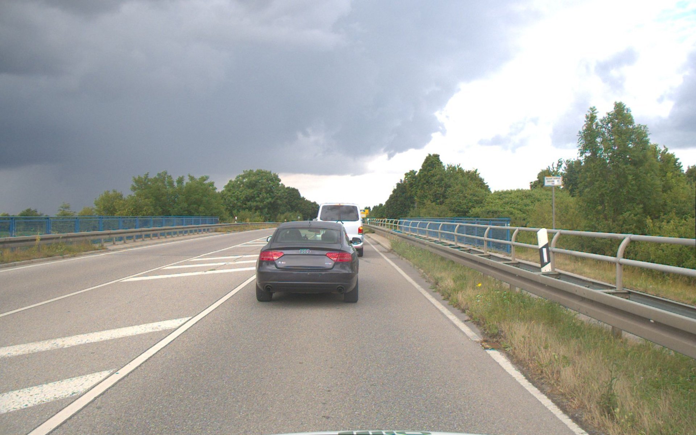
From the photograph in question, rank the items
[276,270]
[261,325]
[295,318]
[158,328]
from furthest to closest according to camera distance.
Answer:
[276,270] > [295,318] > [261,325] > [158,328]

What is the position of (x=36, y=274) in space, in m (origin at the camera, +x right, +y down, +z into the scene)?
(-8.03, 1.45, 14.82)

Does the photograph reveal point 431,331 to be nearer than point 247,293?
Yes

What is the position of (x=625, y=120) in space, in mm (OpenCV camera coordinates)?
(8432, -2776, 18140)

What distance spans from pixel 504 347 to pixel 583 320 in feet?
3.07

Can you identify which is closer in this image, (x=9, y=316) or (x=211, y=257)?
(x=9, y=316)

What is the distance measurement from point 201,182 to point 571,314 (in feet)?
163

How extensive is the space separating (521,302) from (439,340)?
1583mm

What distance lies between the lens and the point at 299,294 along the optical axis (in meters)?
11.1

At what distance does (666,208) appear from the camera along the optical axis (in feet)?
59.8

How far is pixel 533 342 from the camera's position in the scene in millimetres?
6413

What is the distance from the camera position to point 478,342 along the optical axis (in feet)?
24.0

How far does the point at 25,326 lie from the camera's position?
793 cm

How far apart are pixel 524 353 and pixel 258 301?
17.7 ft

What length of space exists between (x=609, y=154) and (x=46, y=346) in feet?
52.3

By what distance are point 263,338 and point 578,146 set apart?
50.3 feet

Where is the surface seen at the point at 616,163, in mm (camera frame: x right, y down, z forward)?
(8213, -1511, 18291)

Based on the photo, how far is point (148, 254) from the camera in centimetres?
2230

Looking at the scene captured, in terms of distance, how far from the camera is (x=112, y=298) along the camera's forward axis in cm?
1062

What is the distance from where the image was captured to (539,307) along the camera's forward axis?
7831 millimetres

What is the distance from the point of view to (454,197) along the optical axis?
54649mm

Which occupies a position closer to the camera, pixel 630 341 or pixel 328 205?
pixel 630 341

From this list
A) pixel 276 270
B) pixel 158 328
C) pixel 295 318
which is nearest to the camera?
pixel 158 328
